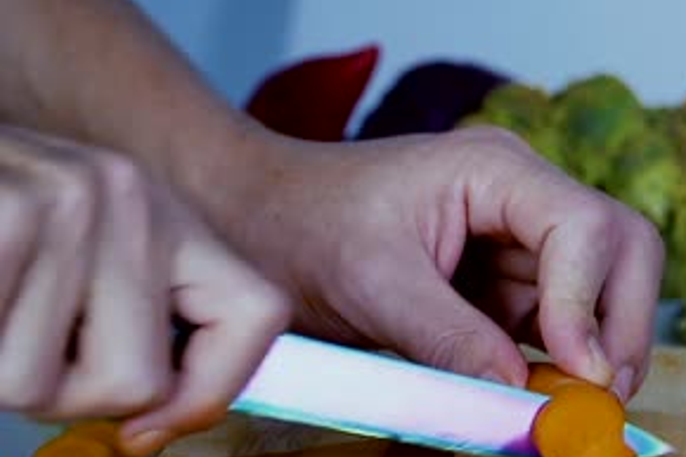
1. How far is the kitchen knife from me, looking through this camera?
Around 0.896 m
